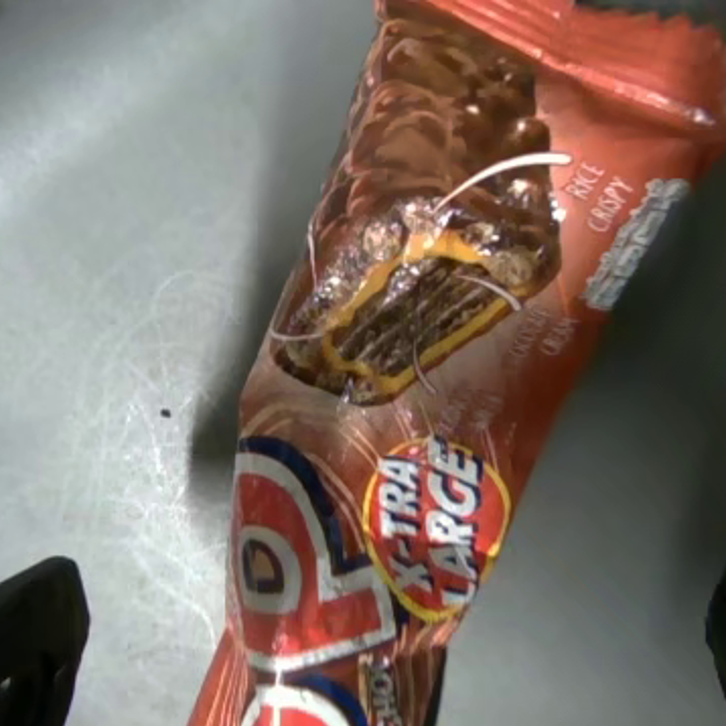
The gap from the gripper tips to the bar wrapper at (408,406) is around 3.0 centimetres.
